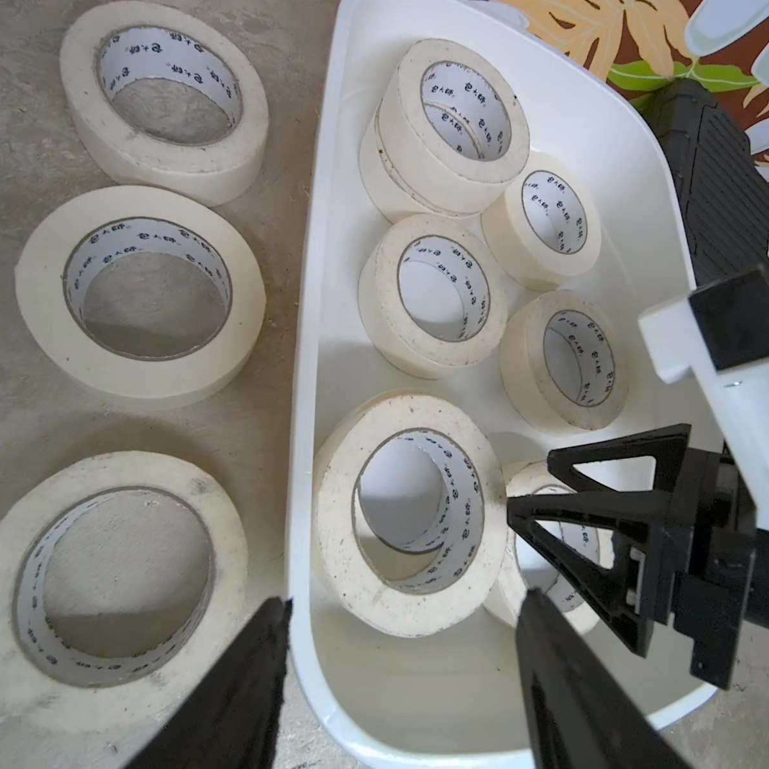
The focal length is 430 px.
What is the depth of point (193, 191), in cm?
27.3
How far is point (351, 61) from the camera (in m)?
0.314
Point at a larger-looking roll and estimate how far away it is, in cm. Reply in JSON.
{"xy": [52, 684], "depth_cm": 18.3}
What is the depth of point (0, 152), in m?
0.251
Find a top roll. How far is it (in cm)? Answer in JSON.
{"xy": [453, 124], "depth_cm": 37.1}
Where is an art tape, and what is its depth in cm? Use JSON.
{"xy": [411, 607], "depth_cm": 21.7}
